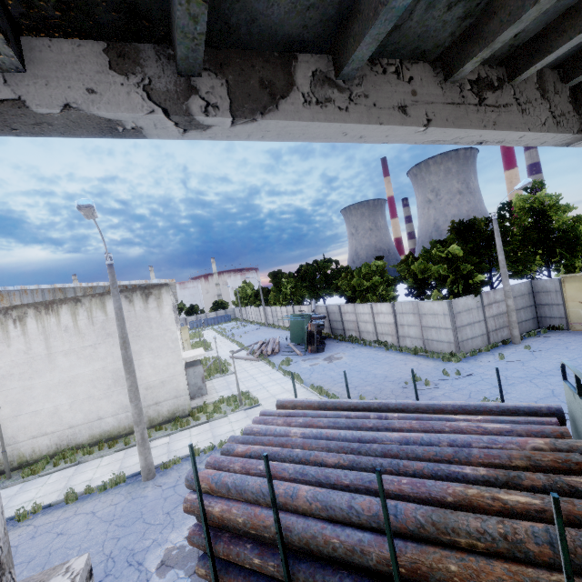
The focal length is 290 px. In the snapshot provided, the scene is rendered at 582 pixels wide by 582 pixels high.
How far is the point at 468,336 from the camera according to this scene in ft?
64.1

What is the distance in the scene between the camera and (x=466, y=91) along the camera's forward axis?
300 cm

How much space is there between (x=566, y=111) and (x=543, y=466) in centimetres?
439

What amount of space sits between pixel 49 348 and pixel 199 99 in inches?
710

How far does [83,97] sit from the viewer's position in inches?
69.6

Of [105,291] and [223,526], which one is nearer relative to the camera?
[223,526]

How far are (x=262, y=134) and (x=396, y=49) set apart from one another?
1.55m

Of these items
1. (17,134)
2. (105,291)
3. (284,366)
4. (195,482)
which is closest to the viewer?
(17,134)

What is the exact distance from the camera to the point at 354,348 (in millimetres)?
26469

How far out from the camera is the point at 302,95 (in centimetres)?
231

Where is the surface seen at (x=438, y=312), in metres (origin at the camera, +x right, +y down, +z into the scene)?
(10.16, 1.47, 20.02)

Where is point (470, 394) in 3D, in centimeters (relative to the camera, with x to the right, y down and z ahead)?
(841, 483, 1362)

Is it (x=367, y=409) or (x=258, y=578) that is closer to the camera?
(x=258, y=578)

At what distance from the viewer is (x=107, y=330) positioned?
1594 cm

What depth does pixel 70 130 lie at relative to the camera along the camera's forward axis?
1913 millimetres

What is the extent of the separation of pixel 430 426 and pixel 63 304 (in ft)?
58.3

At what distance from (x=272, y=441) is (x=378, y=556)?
2.61 meters

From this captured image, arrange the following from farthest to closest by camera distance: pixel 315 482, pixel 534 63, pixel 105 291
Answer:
pixel 105 291 → pixel 315 482 → pixel 534 63

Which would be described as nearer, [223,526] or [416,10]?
[416,10]

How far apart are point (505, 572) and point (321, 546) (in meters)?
1.91

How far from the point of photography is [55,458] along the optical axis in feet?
48.5

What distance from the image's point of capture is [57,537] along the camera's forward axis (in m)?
9.07

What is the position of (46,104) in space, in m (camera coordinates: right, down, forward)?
(-1.43, -1.09, 1.70)
